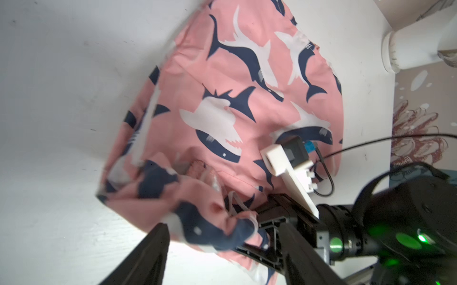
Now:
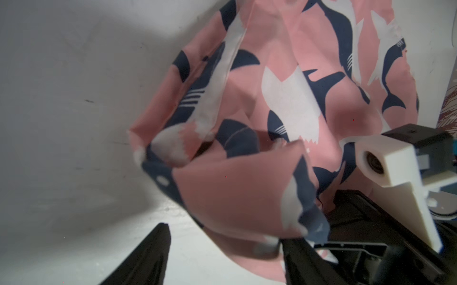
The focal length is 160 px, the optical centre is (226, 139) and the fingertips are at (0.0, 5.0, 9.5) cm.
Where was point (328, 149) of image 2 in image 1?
[255, 142]
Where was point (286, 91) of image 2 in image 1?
[204, 114]
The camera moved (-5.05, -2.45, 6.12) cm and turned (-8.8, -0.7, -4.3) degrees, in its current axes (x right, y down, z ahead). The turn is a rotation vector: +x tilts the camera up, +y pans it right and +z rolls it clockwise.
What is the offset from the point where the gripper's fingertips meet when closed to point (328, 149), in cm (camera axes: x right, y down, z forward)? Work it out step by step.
Match in image 1: (255, 142)
Lens distortion: small
Without the rotation = (255, 142) rotated by (8.8, 0.7, 4.3) degrees = (258, 120)
Shift in x = 258 − 328 = -70 px
Pixels from centre = 258 − 226 = 32 px
Depth = (focal length × move right − pixels from centre × move ahead) ÷ shift = (160 × (-5.05) − 32 × 6.12) ÷ (-70) = (-808 − 195.84) ÷ (-70) = -1003.84 ÷ (-70) = 14.3 cm
Right of the camera = (x − centre x) × depth ÷ focal length = (328 − 226) × 14.3 ÷ 160 = 9.1 cm
Down from the camera = (y − centre y) × depth ÷ focal length = (149 − 139) × 14.3 ÷ 160 = 0.9 cm
From the fingertips = (right, down, depth) − fingertips = (9.1, 0.9, 14.3) − (0.0, 5.0, 9.5) = (9.1, -4.1, 4.8) cm
Between the fingers? no
